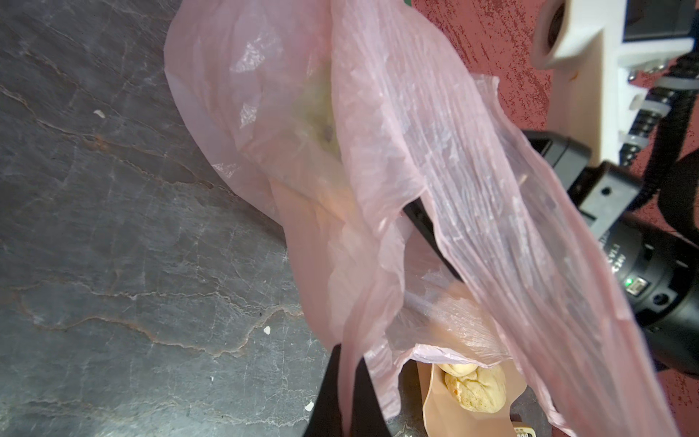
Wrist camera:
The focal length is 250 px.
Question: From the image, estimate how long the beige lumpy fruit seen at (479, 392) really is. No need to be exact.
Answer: Around 7 cm

